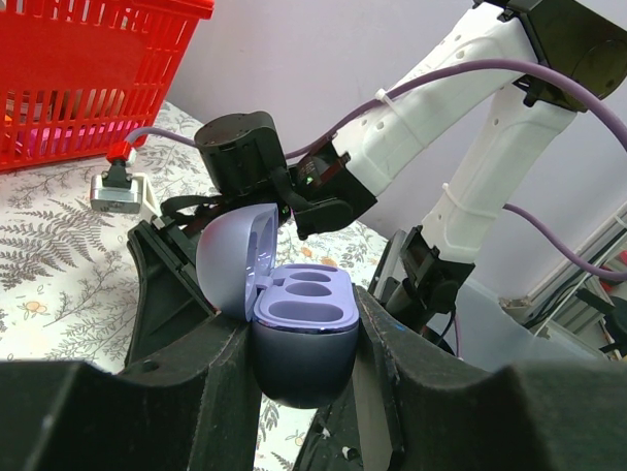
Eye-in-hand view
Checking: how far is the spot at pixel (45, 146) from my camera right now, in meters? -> 0.480
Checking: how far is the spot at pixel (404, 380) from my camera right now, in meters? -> 0.066
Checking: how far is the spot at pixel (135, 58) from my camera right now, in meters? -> 0.496
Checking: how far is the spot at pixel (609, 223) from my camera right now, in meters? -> 0.682
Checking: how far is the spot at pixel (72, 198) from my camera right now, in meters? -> 0.480
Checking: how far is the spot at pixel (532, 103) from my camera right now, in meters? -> 0.372
